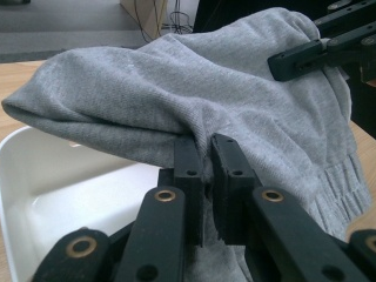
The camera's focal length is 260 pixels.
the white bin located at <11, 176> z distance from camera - 21 cm.
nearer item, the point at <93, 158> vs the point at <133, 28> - The point at <93, 158>.
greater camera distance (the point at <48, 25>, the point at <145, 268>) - The point at <48, 25>.
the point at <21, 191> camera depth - 25 cm.
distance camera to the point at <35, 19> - 153 cm.
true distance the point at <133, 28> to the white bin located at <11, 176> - 181 cm.
